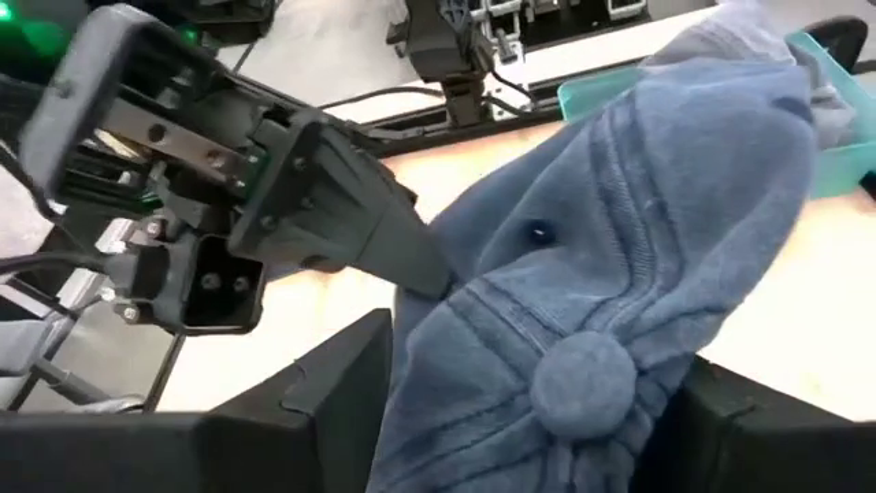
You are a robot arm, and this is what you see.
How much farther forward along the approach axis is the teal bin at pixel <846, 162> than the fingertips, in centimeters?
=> 27.1
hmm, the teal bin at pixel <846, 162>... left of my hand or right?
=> right
